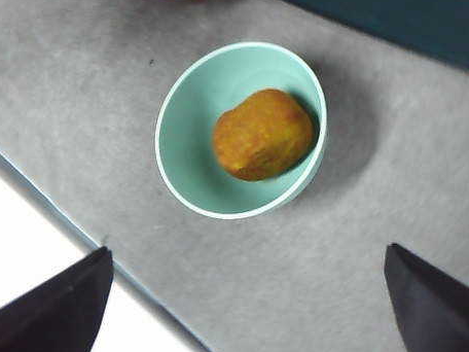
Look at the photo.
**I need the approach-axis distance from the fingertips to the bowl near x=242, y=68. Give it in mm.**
227

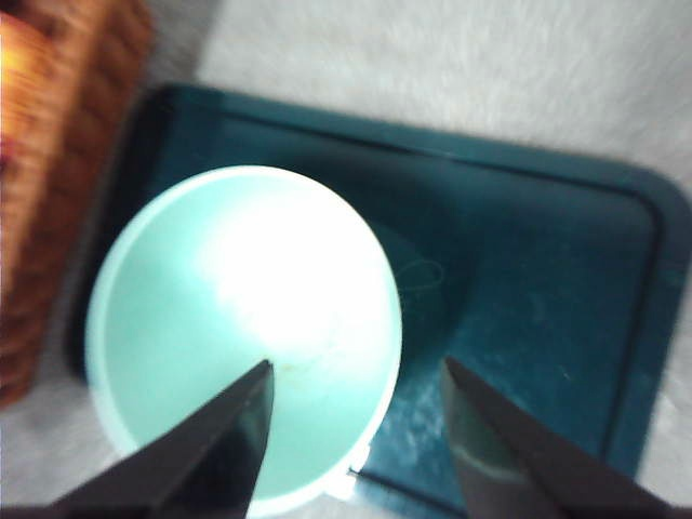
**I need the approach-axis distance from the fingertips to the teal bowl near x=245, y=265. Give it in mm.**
105

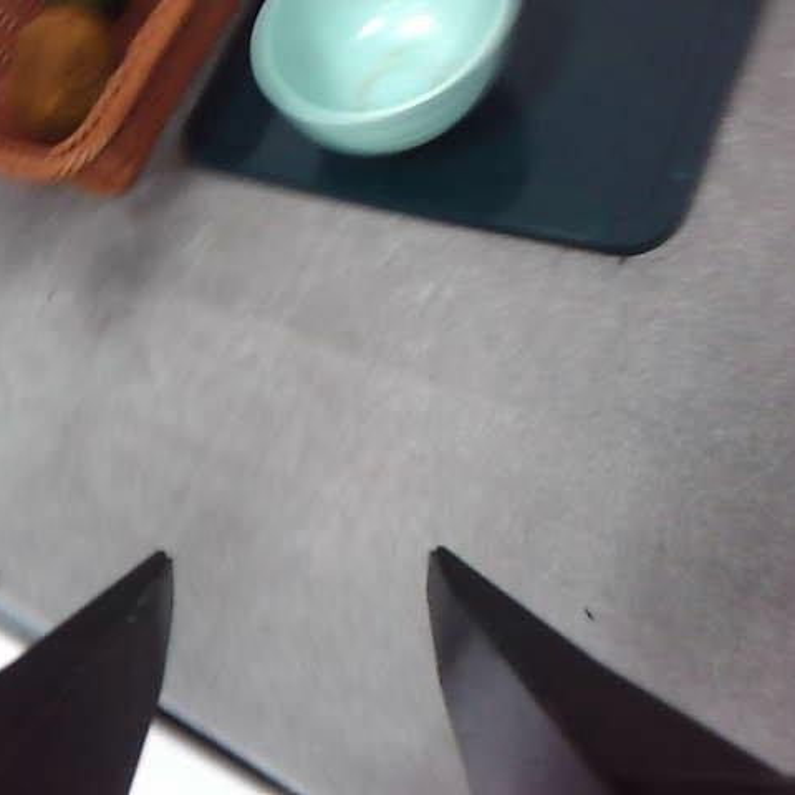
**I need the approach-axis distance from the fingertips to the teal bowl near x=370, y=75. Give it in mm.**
332

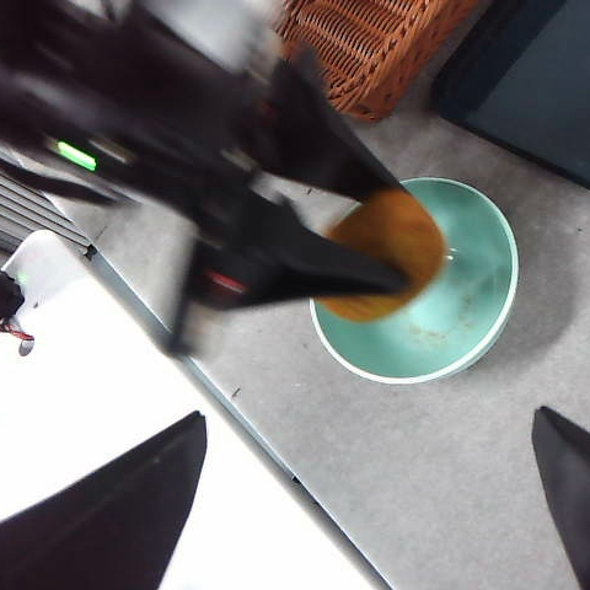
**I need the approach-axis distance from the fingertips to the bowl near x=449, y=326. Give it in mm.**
204

